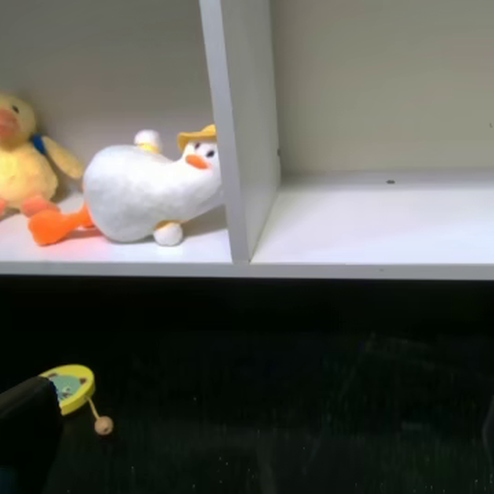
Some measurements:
Q: A person stands opposite the camera, facing it. Is 'reach left from the white goose plush' the right advice for getting the yellow plush duck?
A: no
Q: Should the camera swing left or right to carry the yellow plush duck away from the centre of the view?
A: right
Q: Holding the white goose plush still, which way must the gripper be shifted, right or left as the camera sees it, to end up at the white goose plush?
A: left
